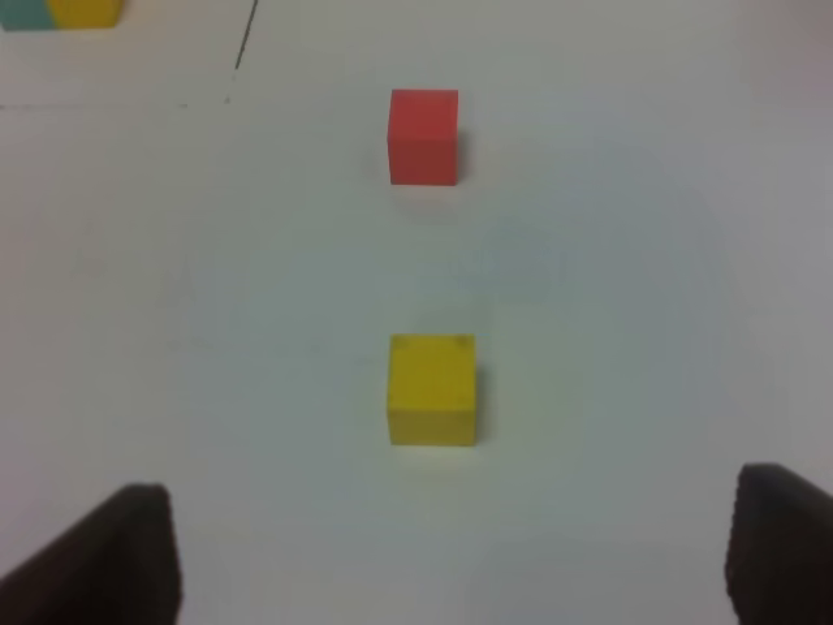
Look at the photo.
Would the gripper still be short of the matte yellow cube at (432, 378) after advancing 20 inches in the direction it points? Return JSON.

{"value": false}

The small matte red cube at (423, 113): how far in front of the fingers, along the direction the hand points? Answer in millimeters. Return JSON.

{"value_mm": 366}

